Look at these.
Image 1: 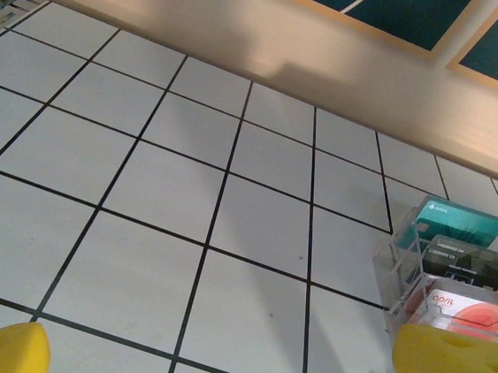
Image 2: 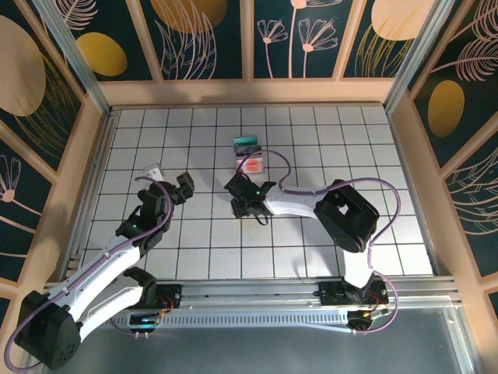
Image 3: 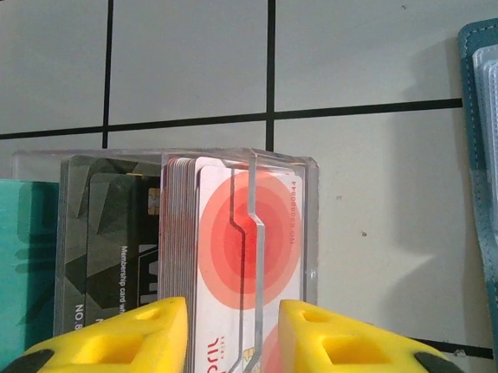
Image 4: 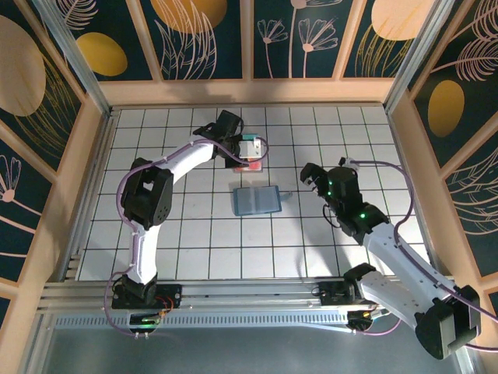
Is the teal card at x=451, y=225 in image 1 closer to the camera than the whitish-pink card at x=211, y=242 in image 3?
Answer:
No
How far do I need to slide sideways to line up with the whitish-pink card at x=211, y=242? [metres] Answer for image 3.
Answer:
0.007 m left
